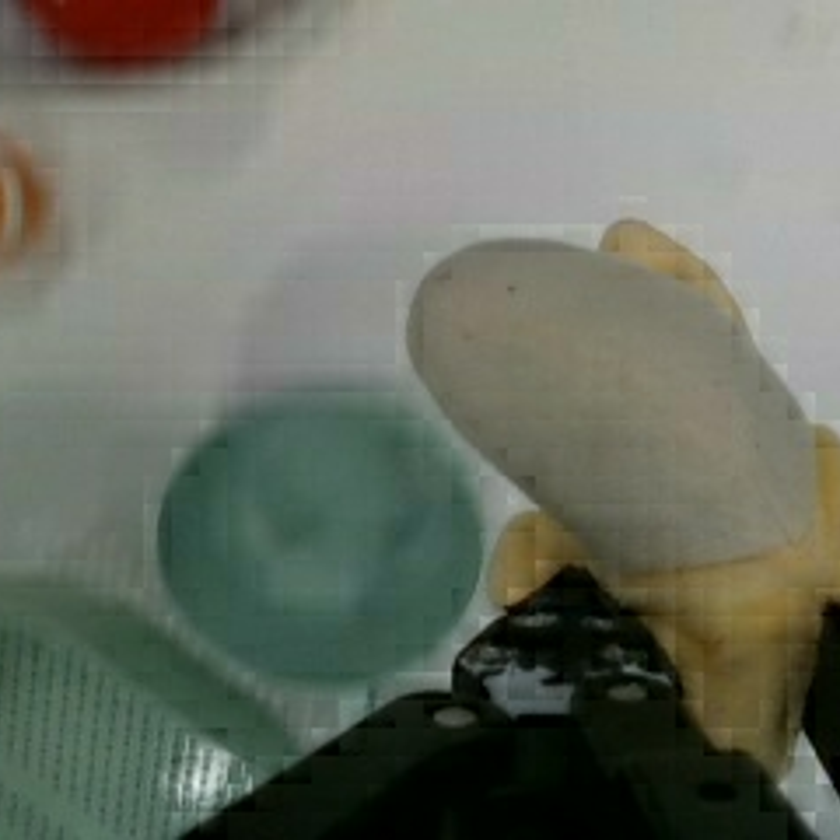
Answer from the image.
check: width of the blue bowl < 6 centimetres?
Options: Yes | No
No
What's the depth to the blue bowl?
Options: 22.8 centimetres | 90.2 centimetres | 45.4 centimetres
45.4 centimetres
